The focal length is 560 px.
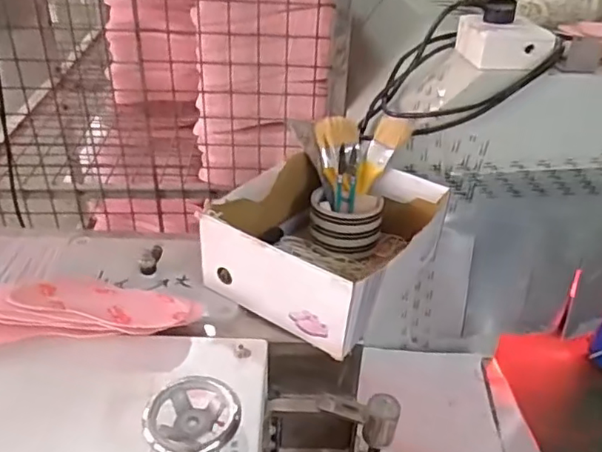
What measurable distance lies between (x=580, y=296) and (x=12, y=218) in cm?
88.9

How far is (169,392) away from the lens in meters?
0.408

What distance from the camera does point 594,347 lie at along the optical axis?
0.894 metres

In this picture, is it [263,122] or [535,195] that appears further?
[263,122]

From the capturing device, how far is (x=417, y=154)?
684 mm

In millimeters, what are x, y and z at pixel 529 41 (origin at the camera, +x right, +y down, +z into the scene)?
(261, -211, 634)

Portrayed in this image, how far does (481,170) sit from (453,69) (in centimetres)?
13.0

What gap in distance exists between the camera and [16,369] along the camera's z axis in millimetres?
468

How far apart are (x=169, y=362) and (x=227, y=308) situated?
0.094m

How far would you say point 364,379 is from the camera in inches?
30.91

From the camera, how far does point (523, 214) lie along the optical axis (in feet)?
2.425

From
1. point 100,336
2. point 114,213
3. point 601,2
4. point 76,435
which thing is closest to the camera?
point 76,435

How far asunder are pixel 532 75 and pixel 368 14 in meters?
0.482

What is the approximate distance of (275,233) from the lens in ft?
2.158

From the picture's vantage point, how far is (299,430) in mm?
620

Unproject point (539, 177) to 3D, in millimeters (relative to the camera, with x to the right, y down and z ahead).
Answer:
(306, -62, 714)

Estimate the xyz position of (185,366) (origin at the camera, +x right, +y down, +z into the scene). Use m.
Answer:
(-0.100, 0.121, 0.490)

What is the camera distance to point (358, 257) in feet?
2.104

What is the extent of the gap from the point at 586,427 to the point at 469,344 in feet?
0.664

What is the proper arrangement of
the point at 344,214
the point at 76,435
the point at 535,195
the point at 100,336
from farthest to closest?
the point at 535,195 > the point at 344,214 > the point at 100,336 > the point at 76,435

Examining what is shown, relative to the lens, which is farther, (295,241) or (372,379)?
(372,379)

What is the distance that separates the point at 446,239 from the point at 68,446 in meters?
0.520

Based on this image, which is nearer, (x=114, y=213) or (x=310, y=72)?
(x=310, y=72)
